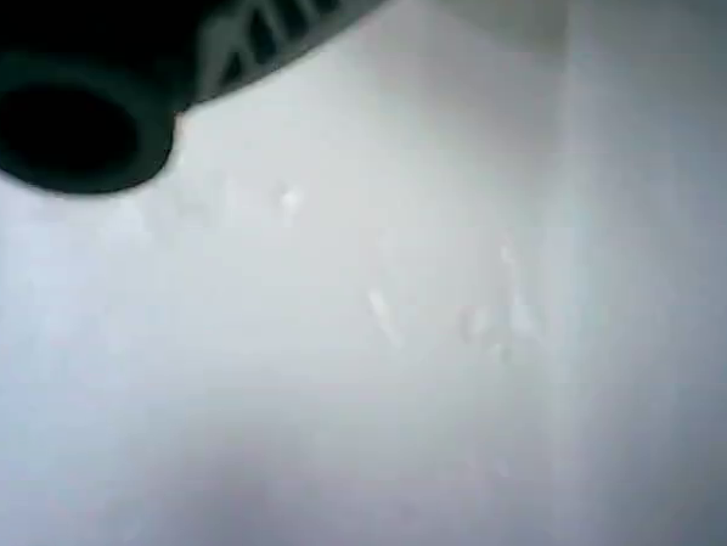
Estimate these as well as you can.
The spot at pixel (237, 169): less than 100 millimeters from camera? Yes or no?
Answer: no
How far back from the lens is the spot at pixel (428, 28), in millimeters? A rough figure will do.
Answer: 194 millimeters
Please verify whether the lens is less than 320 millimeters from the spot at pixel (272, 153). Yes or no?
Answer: yes
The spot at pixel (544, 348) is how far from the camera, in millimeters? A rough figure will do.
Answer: 234 millimeters
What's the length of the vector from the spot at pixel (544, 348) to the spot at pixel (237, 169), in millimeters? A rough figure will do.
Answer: 144 millimeters
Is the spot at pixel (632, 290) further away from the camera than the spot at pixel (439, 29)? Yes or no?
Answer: yes
